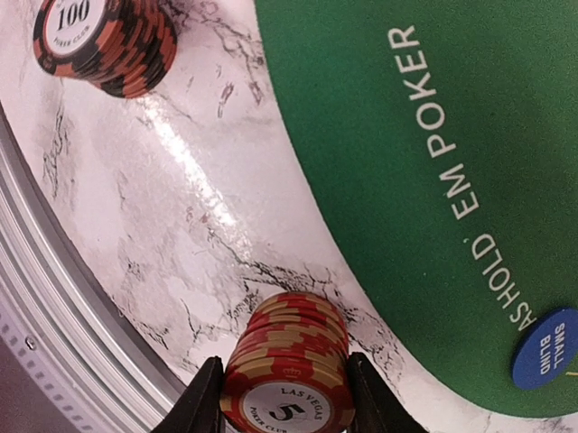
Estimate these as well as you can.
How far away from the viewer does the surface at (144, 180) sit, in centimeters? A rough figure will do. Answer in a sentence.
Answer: The z-distance from the camera to the surface at (144, 180) is 11 cm.
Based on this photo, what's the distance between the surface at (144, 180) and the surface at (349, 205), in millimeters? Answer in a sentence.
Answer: In the real scene, the surface at (144, 180) and the surface at (349, 205) are separated by 78 mm, point to point.
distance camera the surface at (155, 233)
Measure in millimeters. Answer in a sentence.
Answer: The surface at (155, 233) lies at roughly 118 mm from the camera.
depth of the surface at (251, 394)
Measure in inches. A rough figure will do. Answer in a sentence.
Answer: From where the picture was taken, the surface at (251, 394) is about 3 in away.
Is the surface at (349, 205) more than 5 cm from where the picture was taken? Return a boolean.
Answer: True
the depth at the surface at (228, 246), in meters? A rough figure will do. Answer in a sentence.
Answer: The distance between the lens and the surface at (228, 246) is 0.11 m.
